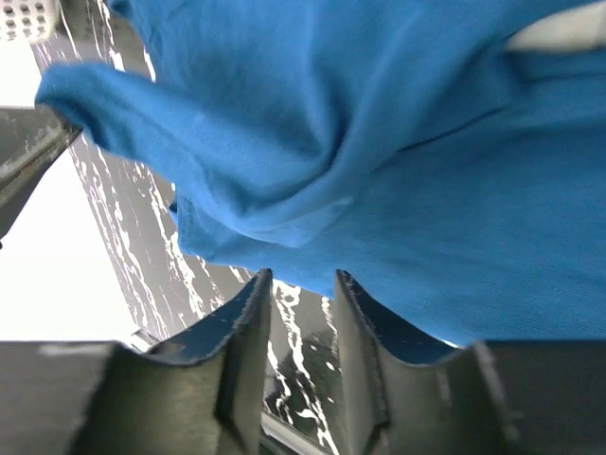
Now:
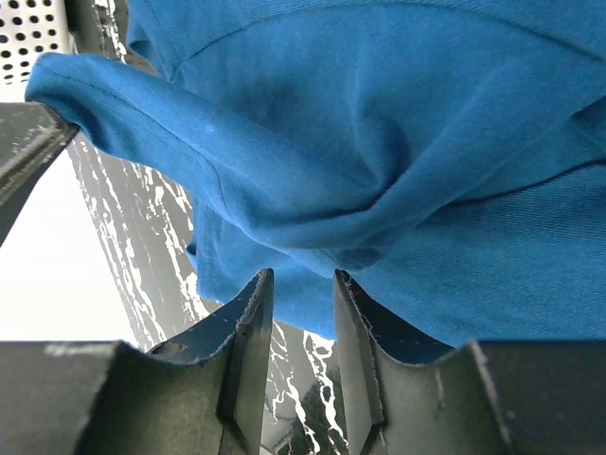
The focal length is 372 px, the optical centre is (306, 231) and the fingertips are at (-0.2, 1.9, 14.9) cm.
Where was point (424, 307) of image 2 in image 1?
[370, 249]
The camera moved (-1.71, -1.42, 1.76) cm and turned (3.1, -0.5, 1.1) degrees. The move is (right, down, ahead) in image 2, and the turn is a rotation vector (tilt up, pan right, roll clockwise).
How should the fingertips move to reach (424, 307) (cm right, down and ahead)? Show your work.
Match in image 1: (370, 249)
Lens distortion: small
Without the rotation = (370, 249) rotated by (-3.1, 0.5, -1.1) degrees = (374, 268)
Shift in x = 374 - 424 = -50 px
Pixels from centre = 374 - 306 = 68 px
Depth = (focal length × move right - pixels from centre × move ahead) / shift = (372 × (-1.71) - 68 × 1.76) / (-50) = (-636.12 - 119.68) / (-50) = -755.8 / (-50) = 15.1 cm
Right of the camera = (x - centre x) × depth / focal length = (424 - 306) × 15.1 / 372 = 4.8 cm
Down from the camera = (y - centre y) × depth / focal length = (307 - 231) × 15.1 / 372 = 3.1 cm
From the fingertips = (right, down, depth) - fingertips = (4.8, 3.1, 15.1) - (-0.2, 1.9, 14.9) = (5.0, 1.2, 0.2) cm
Between the fingers? maybe
